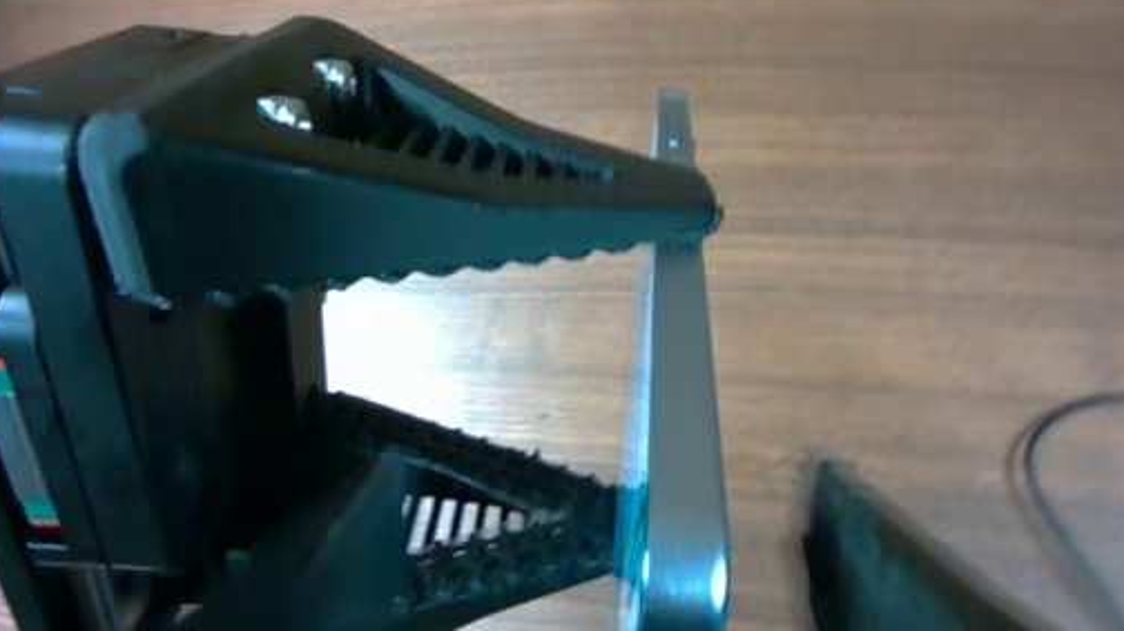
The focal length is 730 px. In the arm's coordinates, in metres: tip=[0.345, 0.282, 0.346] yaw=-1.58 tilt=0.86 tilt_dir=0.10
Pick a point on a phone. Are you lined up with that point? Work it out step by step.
Phone: pixel (679, 542)
Where the gripper would land if lowered straight down: (685, 541)
Offset right in the image ~ 0.010 m
Offset up in the image ~ -0.007 m
Image right, in the arm's axes = (cos(yaw), sin(yaw)) = (cos(-1.58), sin(-1.58)) = (-0.009, -1.000)
Image up, in the arm's axes = (-sin(yaw), cos(yaw)) = (1.000, -0.009)
Move = offset right * image right + offset up * image up = 0.010 * (-0.009, -1.000) + (-0.007) * (1.000, -0.009) = (-0.007, -0.010) m
Goal = tip + move = (0.345, 0.282) + (-0.007, -0.010) = (0.338, 0.272) m
Length of the move = sqrt((-0.007)**2 + (-0.010)**2) = 0.012 m
Lined up (within 0.02 m)? 0.012 < 0.02, so yes
